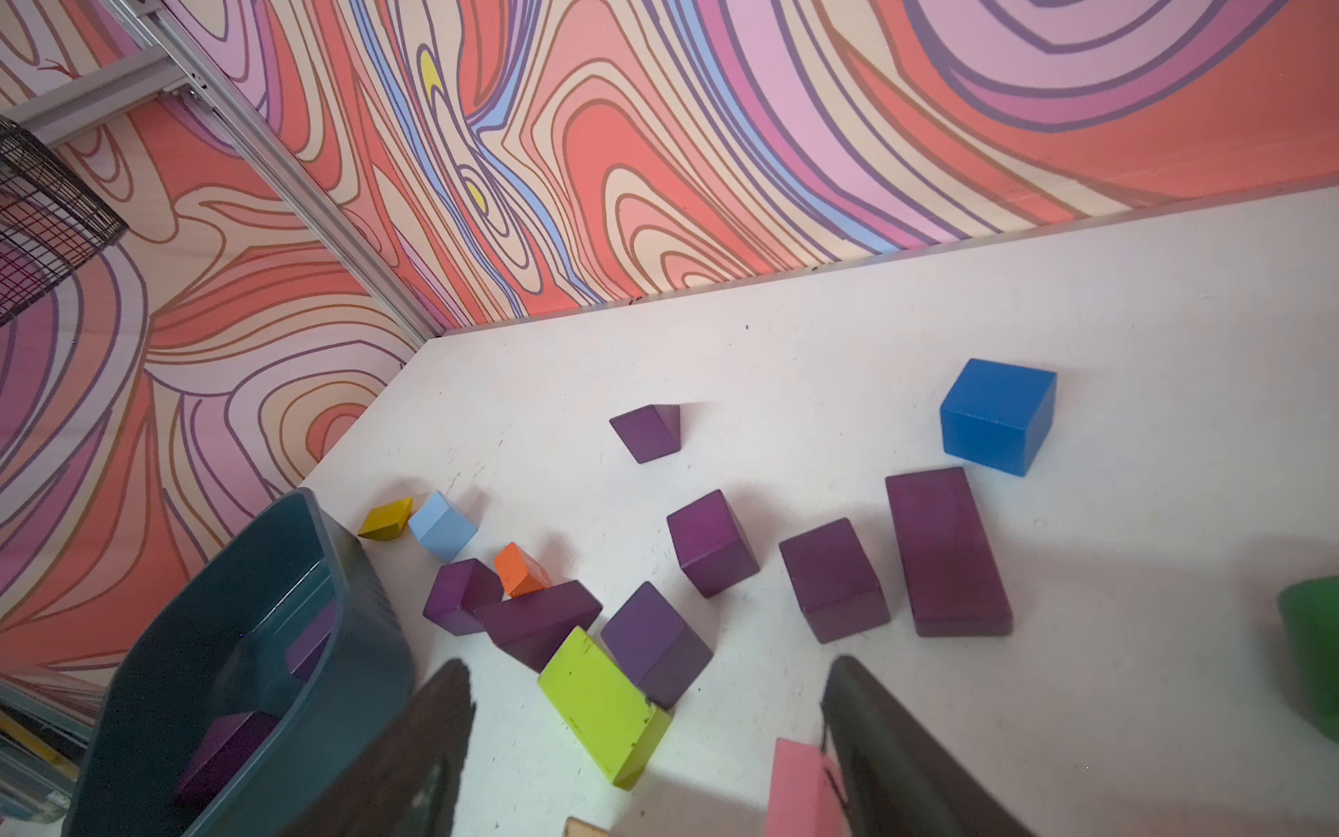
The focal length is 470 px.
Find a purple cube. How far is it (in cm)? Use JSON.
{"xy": [839, 594], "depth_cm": 17.1}
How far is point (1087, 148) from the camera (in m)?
0.266
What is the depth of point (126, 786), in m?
0.269
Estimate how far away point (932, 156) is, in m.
0.302
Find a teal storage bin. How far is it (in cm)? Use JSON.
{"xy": [202, 667], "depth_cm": 37.1}
